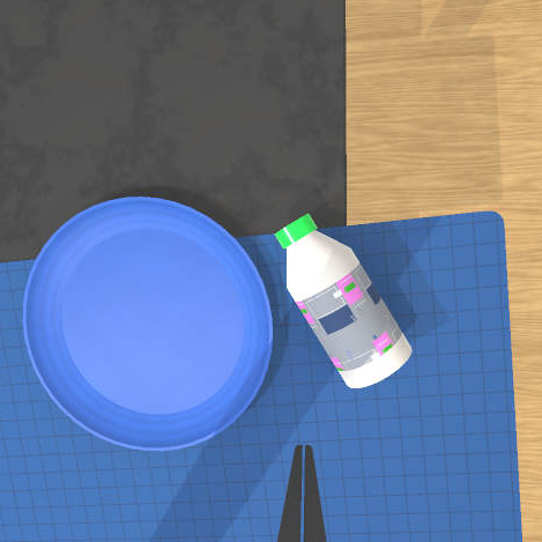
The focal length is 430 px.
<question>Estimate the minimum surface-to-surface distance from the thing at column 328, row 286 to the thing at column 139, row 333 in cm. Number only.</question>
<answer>2.1</answer>
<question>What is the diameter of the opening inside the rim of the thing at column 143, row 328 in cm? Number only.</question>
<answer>21.2</answer>
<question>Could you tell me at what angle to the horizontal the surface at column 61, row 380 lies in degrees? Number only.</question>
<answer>29</answer>
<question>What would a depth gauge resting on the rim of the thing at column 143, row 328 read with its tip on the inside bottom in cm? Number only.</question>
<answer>1.4</answer>
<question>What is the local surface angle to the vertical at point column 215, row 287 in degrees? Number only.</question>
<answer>90</answer>
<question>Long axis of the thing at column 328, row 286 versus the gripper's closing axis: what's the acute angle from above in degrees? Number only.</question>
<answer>57</answer>
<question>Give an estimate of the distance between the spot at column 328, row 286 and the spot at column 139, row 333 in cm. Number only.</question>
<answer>18.2</answer>
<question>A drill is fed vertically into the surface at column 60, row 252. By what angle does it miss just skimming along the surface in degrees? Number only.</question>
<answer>60</answer>
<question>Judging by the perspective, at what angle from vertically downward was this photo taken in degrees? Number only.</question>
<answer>11</answer>
